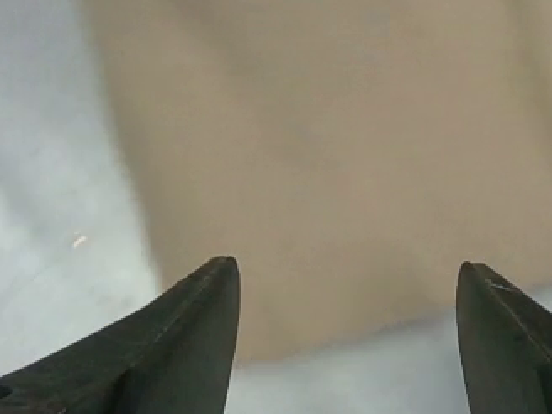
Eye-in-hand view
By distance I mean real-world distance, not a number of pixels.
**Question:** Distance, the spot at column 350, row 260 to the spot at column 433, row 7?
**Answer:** 0.107 metres

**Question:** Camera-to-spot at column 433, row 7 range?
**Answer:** 0.262 metres

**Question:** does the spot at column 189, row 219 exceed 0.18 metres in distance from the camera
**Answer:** yes

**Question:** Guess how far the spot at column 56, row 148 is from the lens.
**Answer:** 0.279 metres

